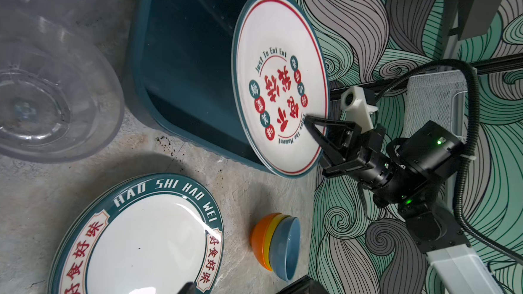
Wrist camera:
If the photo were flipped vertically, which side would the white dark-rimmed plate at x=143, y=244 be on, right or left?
Left
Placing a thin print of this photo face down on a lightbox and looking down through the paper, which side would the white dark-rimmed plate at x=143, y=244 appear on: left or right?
Right
